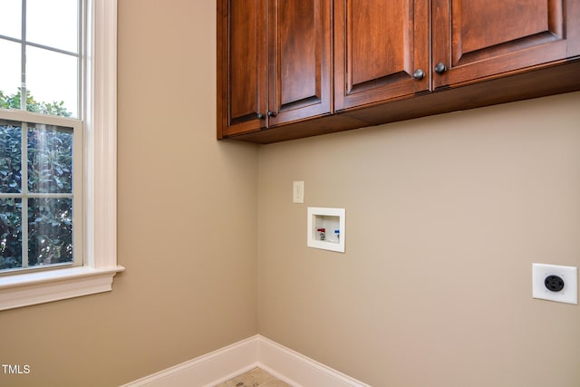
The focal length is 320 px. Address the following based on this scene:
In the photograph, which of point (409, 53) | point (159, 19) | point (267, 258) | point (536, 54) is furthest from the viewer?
point (267, 258)

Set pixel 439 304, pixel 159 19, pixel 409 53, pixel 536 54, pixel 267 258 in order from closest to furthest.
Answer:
pixel 536 54
pixel 409 53
pixel 439 304
pixel 159 19
pixel 267 258

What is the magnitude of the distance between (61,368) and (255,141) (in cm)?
151

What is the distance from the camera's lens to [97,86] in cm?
153

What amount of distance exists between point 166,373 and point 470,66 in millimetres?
1998

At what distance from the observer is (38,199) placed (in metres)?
1.45

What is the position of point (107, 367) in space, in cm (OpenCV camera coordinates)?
(-89, 84, 157)

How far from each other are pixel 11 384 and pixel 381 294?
1.64m

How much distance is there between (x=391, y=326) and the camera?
1557mm

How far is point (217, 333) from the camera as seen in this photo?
1992 millimetres

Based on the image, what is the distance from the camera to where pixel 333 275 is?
70.4 inches

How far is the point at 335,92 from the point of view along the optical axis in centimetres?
138

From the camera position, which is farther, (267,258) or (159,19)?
(267,258)

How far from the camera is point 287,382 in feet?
6.36

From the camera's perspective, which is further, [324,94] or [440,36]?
[324,94]

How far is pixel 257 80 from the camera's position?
172 centimetres

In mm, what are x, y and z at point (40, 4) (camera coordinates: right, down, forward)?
(-1128, -851, 1459)

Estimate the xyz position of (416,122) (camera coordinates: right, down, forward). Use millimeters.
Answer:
(580, -324, 1481)

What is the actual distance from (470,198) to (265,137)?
3.70 ft

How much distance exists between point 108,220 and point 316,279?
1.14 m

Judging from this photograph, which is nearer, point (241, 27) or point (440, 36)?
point (440, 36)

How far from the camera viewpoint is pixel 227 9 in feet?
6.23

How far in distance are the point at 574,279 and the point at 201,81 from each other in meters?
1.94
